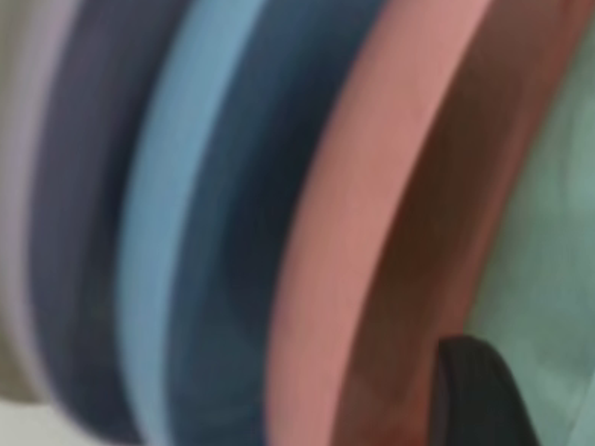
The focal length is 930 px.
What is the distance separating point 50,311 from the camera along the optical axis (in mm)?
205

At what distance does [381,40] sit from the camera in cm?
17.1

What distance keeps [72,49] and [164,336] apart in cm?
6.3

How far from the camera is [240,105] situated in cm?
19.4

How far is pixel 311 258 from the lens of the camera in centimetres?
16.9

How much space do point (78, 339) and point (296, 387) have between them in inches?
2.57

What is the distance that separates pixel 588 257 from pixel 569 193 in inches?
0.44

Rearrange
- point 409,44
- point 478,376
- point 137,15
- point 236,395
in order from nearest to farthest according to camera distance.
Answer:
point 478,376
point 409,44
point 137,15
point 236,395

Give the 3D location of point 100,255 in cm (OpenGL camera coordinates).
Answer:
(-4.5, -0.7, -21.1)

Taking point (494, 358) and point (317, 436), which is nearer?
point (494, 358)

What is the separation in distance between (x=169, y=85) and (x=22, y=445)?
291 millimetres

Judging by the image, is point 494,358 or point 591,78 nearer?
point 494,358

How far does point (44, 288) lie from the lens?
0.202 m

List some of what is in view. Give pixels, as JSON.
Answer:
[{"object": "salmon-pink plate", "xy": [412, 244]}]

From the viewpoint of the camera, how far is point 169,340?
188 millimetres

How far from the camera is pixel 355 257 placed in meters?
0.161

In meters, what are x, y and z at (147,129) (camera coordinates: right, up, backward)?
(-0.031, 0.019, -0.189)

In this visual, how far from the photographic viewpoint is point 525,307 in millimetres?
166
